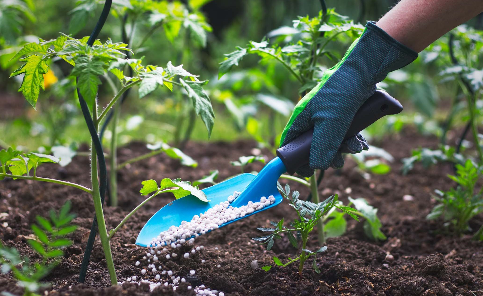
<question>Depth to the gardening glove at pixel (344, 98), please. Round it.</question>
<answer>The distance from the camera to the gardening glove at pixel (344, 98) is 0.58m.</answer>
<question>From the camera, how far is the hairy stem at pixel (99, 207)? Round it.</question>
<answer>Relative to the camera, the hairy stem at pixel (99, 207) sits at a depth of 0.54m.</answer>
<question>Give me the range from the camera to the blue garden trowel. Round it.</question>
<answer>From where the picture was taken, the blue garden trowel is about 0.61m away.</answer>
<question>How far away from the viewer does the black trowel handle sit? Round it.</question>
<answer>The camera sees the black trowel handle at a depth of 0.60m.</answer>
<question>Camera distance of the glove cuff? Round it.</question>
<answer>The camera sees the glove cuff at a depth of 0.57m.</answer>
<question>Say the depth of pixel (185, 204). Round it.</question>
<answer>Measured from the camera, pixel (185, 204) is 0.62m away.</answer>
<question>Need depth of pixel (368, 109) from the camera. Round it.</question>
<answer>Pixel (368, 109) sits 0.59m from the camera.</answer>
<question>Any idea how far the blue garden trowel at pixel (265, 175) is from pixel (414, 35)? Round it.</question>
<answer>The blue garden trowel at pixel (265, 175) and pixel (414, 35) sit about 0.22m from each other.</answer>
